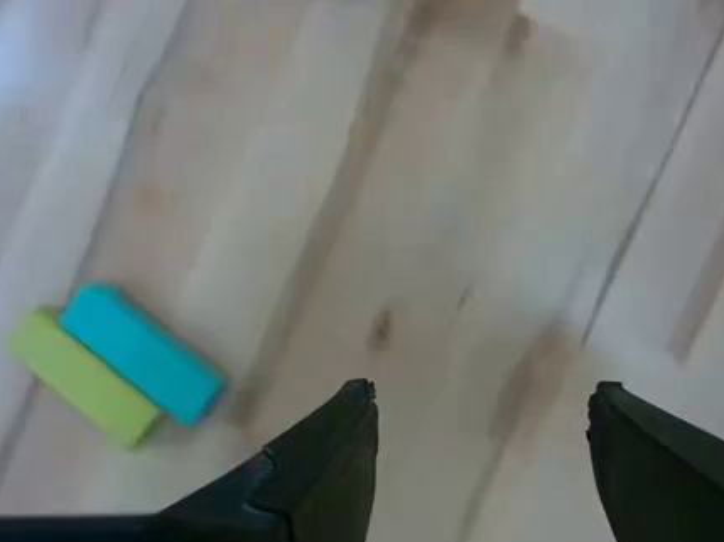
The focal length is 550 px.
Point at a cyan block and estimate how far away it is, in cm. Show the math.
Pixel: (169, 372)
Opposite edges: (75, 298), (210, 405)
Apparent size = √((210 − 75)² + (405 − 298)²) = 172 px
Physical size ≈ 7.8 cm
Depth = focal length × physical size ÷ apparent size = 550 × 7.8 ÷ 172 = 24.9 cm
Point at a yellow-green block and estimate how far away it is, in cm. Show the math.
Pixel: (56, 357)
Opposite edges: (21, 321), (144, 436)
Apparent size = √((144 − 21)² + (436 − 321)²) = 168 px
Physical size ≈ 7.7 cm
Depth = focal length × physical size ÷ apparent size = 550 × 7.7 ÷ 168 = 25.2 cm
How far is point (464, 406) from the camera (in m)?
0.243
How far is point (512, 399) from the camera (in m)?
0.242
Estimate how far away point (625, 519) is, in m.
0.089
